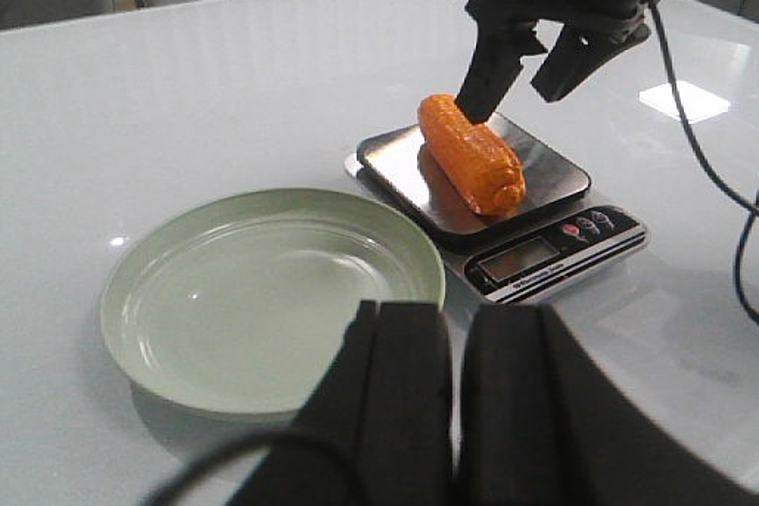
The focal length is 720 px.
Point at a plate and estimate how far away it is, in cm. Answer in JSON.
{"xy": [229, 307], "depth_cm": 44.5}
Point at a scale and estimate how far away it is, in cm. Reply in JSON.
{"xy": [518, 255], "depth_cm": 47.7}
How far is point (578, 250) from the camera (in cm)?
48.7
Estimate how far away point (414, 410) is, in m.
0.09
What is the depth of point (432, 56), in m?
0.80
